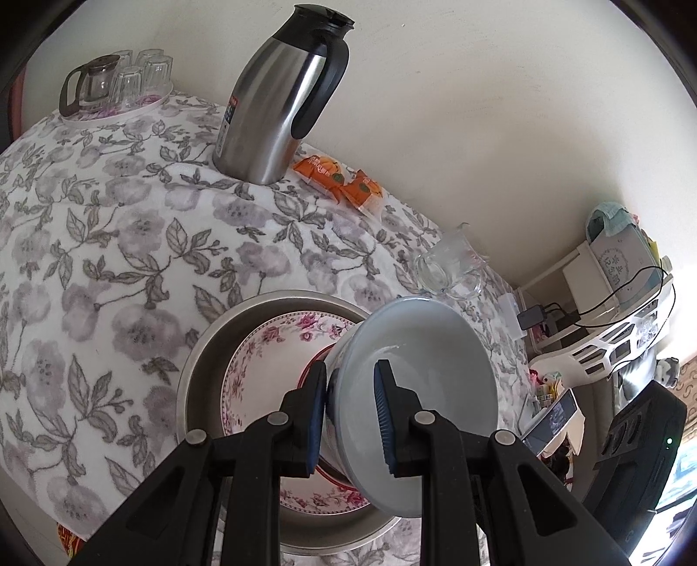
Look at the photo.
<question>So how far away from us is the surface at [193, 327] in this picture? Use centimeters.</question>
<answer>22.8cm</answer>
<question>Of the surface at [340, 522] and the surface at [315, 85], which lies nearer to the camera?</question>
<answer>the surface at [340, 522]</answer>
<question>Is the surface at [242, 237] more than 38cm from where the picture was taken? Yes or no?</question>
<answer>no</answer>
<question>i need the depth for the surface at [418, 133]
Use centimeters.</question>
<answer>45.9cm</answer>
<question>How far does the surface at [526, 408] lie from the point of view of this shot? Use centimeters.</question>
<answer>45.8cm</answer>
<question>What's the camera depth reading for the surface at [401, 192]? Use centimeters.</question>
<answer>57.9cm</answer>
